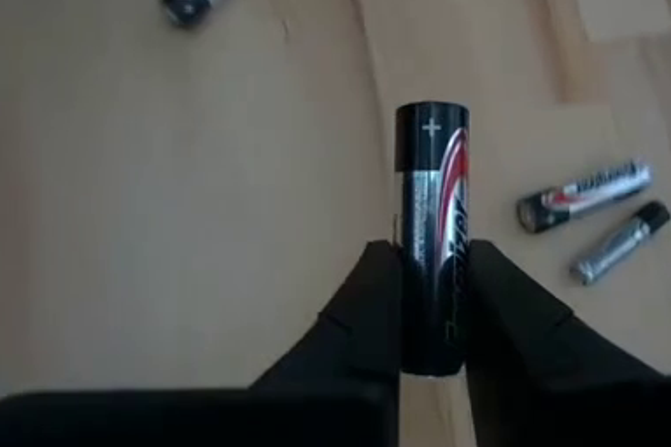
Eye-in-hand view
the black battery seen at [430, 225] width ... 1.2 centimeters
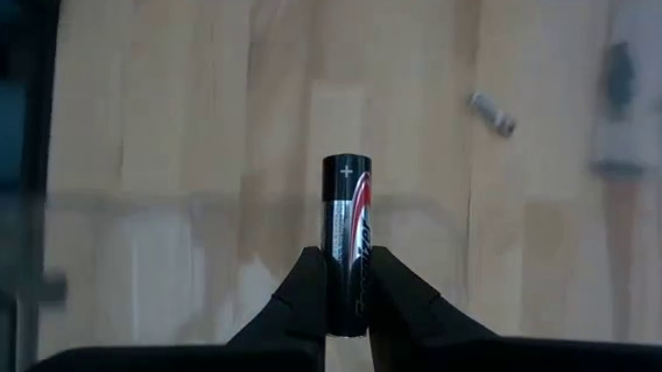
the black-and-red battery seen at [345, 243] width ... 1.3 centimeters
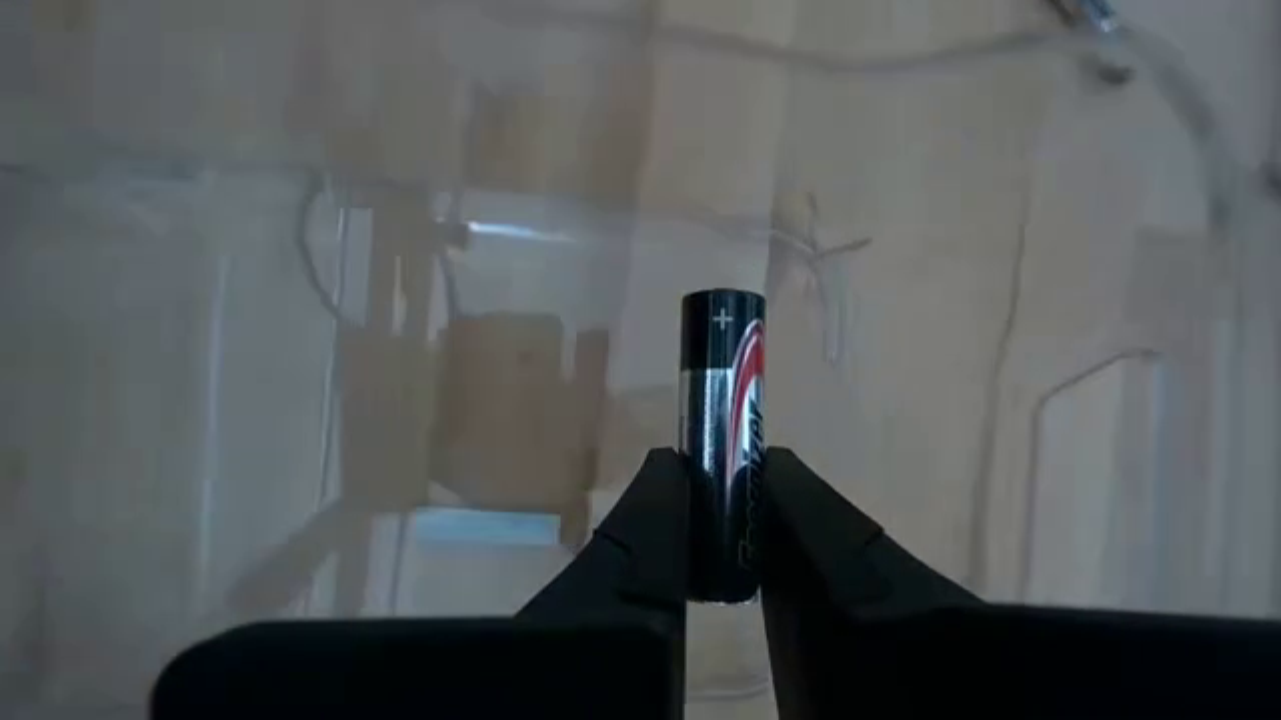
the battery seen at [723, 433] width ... 1.2 centimeters
